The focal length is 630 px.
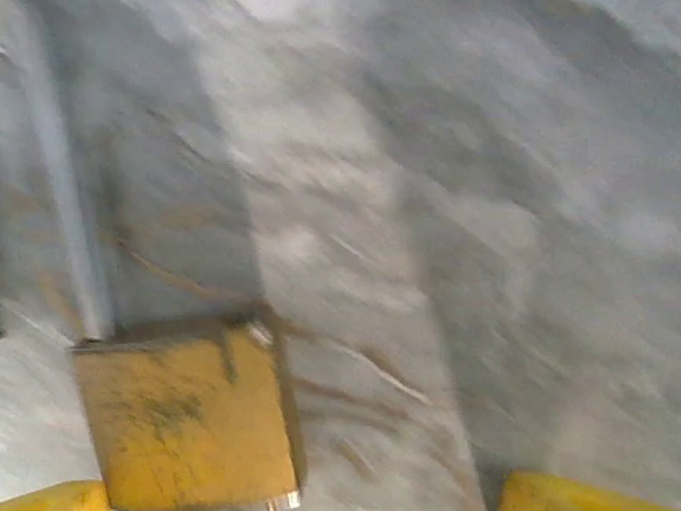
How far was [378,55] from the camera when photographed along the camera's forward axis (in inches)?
3.33

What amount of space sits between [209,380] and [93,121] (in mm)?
41

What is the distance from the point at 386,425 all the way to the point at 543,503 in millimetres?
24

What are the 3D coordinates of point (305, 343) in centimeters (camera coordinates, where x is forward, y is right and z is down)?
(9.3, -0.5, 1.3)

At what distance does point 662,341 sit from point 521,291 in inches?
0.80

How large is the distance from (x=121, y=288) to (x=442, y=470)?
0.056 metres

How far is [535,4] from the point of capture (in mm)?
81

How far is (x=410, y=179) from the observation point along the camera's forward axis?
87 millimetres

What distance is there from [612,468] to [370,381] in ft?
0.122

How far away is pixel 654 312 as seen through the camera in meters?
0.087

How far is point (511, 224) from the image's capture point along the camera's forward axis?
0.285ft

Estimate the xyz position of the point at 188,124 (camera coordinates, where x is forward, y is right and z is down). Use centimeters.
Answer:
(8.9, -2.2, -1.9)

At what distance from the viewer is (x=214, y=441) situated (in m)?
0.089

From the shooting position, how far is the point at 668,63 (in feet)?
0.267

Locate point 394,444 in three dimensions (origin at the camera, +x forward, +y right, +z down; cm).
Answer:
(9.5, 0.8, 2.9)

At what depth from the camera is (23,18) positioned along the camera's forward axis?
0.289 ft

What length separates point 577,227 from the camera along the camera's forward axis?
8.6 cm

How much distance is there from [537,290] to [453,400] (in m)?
0.020
